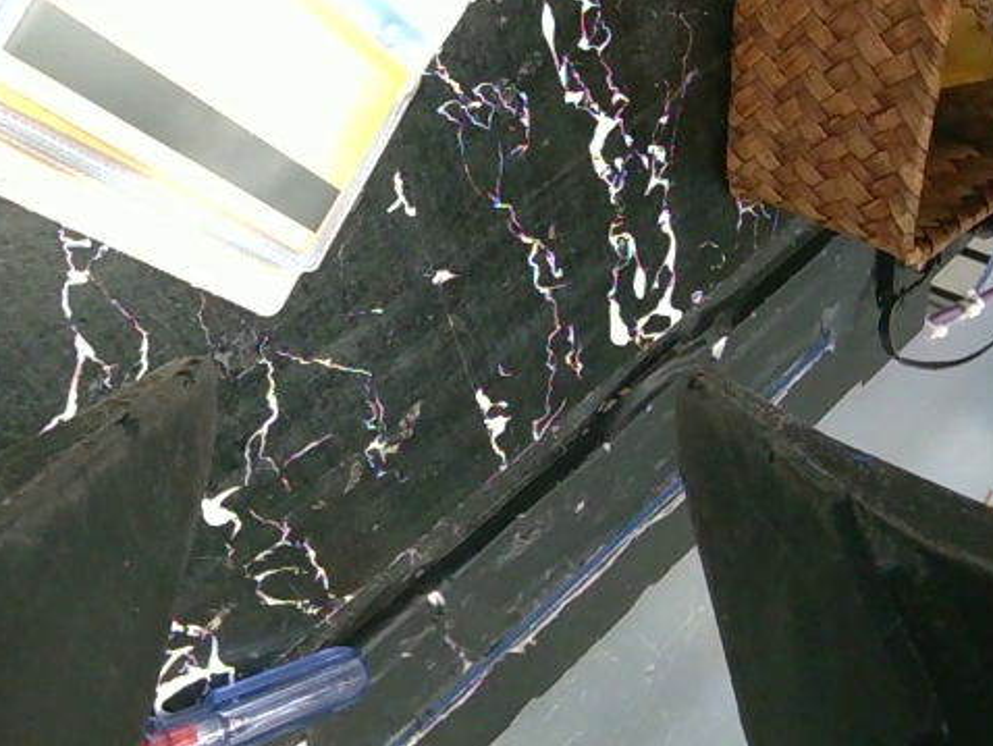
How far in front of the tool tip does the woven basket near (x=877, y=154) sit along the approach axis, ignoring sideways offset?
(1) 191 mm (2) 133 mm
(2)
I need to line up with the woven basket. How far sideways?
(1) 140 mm to the right (2) 140 mm to the left
(1)
